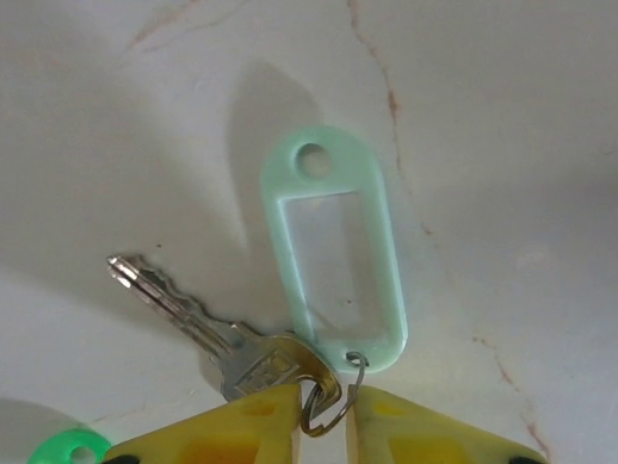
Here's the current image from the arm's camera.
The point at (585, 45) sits 7.0 centimeters from the camera.
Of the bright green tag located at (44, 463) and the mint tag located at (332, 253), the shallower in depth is the mint tag.
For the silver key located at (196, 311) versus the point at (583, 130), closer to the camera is the point at (583, 130).
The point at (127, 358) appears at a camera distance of 10.3 centimeters.
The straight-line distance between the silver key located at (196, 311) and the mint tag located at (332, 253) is 3.1 centimeters.
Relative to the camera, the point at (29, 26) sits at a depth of 8.2 centimeters.
